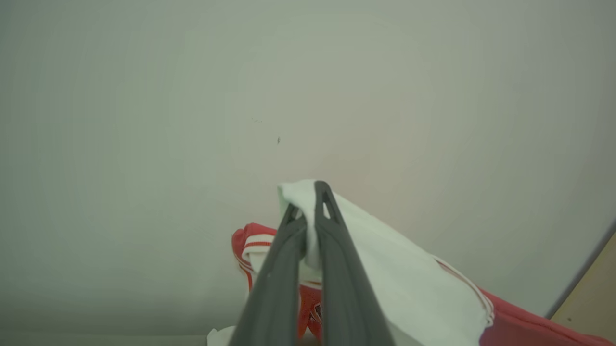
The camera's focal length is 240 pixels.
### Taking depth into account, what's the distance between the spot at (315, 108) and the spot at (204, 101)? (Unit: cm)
I'd say 15.8 centimetres.

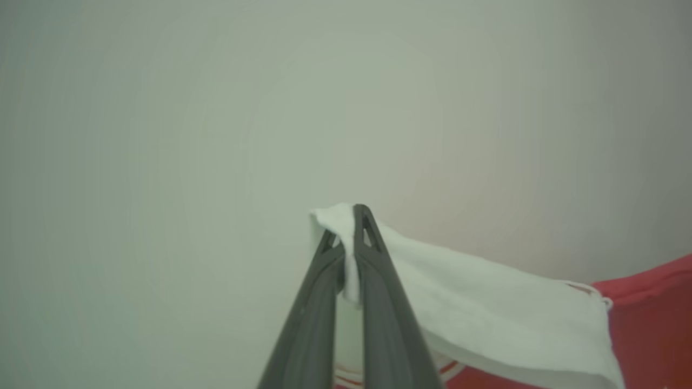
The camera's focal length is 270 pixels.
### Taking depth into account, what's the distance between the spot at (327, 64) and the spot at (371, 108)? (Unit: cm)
I'd say 7.9 centimetres.

